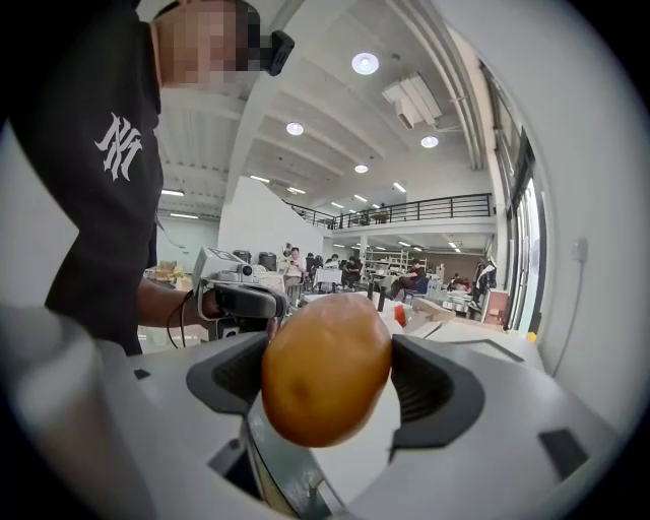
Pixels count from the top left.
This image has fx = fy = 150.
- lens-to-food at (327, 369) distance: 0.07 meters.
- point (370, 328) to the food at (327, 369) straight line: 0.04 meters.
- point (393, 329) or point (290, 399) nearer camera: Point (290, 399).
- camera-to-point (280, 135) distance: 4.49 meters.
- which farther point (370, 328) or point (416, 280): Point (416, 280).
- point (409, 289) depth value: 3.56 meters.
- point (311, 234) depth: 6.38 meters.
